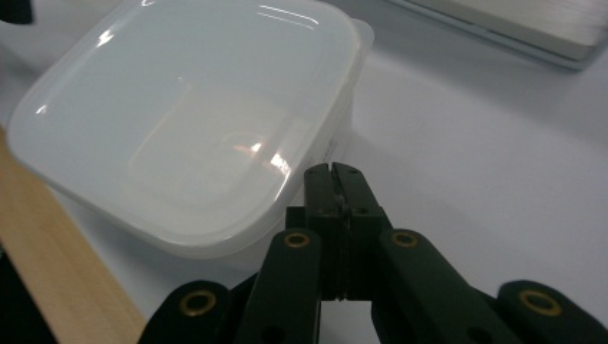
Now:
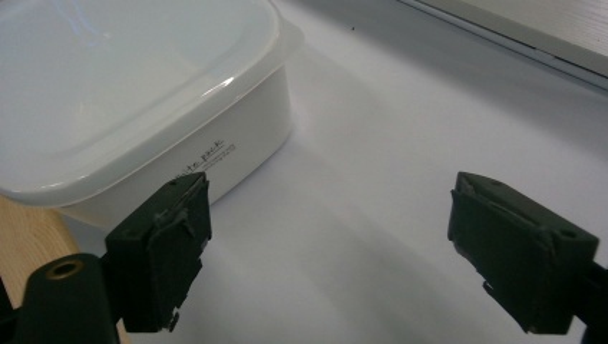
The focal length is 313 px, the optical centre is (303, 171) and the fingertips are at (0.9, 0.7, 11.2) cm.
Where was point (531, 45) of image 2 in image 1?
[471, 21]
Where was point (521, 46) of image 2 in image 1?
[462, 23]
